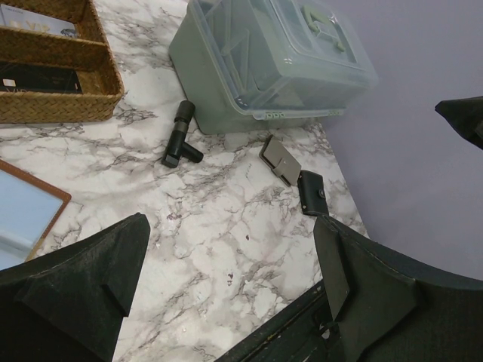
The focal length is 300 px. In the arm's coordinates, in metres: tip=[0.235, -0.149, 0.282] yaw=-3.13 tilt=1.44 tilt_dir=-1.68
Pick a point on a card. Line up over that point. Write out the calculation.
Card: pixel (16, 18)
Where the gripper would land: (82, 293)
Error right in the image ≈ -0.164 m
Error up in the image ≈ 0.319 m
Image right, in the arm's axes = (cos(yaw), sin(yaw)) = (cos(-3.13), sin(-3.13)) = (-1.000, -0.012)
Image up, in the arm's axes = (-sin(yaw), cos(yaw)) = (0.012, -1.000)
Move = error right * image right + error up * image up = -0.164 * (-1.000, -0.012) + 0.319 * (0.012, -1.000) = (0.168, -0.317) m
Goal = tip + move = (0.235, -0.149) + (0.168, -0.317) = (0.403, -0.466) m
Distance to move = sqrt(0.168^2 + (-0.317)^2) = 0.359 m
Lined up already (within 0.02 m)? 0.359 >= 0.02, so no
